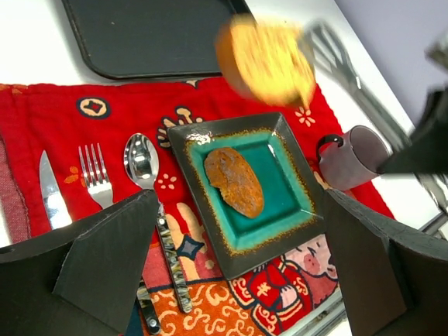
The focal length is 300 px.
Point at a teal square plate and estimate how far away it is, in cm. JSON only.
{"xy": [245, 242], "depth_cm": 38.4}
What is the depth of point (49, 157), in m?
0.321
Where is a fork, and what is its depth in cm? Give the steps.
Position in the image: (98, 186)
Edge pixels: (85, 179), (106, 173)
Size in pixels = √((106 - 85)² + (179 - 173)²) = 22 px
True size ≈ 2.3 cm
Depth = focal length · true size / size in pixels = 300 · 2.3 / 22 = 31.4 cm
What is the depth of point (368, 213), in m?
0.104
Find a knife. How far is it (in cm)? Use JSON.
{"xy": [54, 203], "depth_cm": 30.6}
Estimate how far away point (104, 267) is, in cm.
9.4
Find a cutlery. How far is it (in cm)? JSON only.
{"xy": [140, 152], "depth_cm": 36.0}
